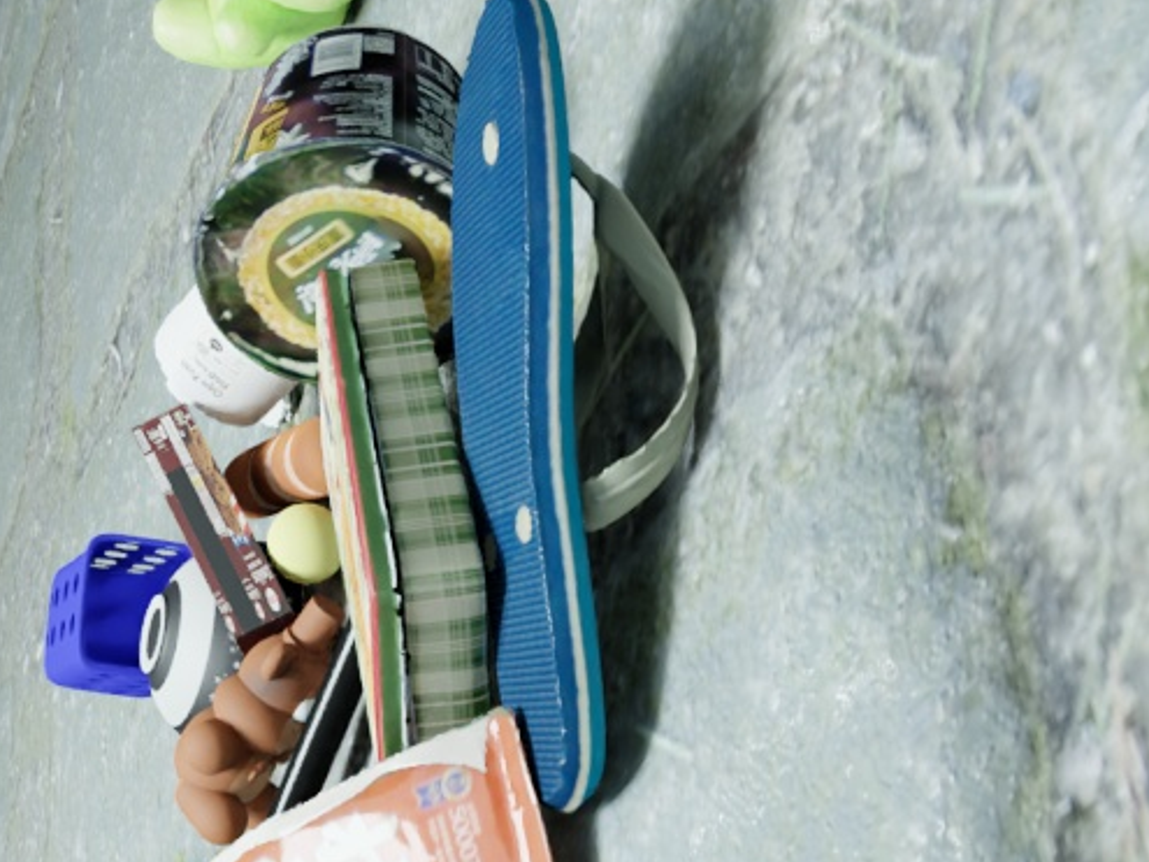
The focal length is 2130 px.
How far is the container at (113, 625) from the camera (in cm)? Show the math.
Edges: (131, 536), (84, 691)
True size ≈ 10.0 cm
Size in pixels = √((131 − 84)² + (691 − 536)²) = 162 px
Distance = focal length × true size / size in pixels = 2130 × 10.0 / 162 = 131.5 cm
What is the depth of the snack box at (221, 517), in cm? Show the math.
Edges: (162, 412), (269, 636)
True size ≈ 12.7 cm
Size in pixels = √((269 − 162)² + (636 − 412)²) = 248 px
Distance = focal length × true size / size in pixels = 2130 × 12.7 / 248 = 109.1 cm
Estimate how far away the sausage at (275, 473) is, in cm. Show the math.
Edges: (224, 478), (322, 454)
True size ≈ 5.2 cm
Size in pixels = √((322 − 224)² + (478 − 454)²) = 101 px
Distance = focal length × true size / size in pixels = 2130 × 5.2 / 101 = 109.7 cm
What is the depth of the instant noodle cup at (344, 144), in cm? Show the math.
Edges: (301, 43), (299, 376)
True size ≈ 14.8 cm
Size in pixels = √((301 − 299)² + (376 − 43)²) = 333 px
Distance = focal length × true size / size in pixels = 2130 × 14.8 / 333 = 94.7 cm
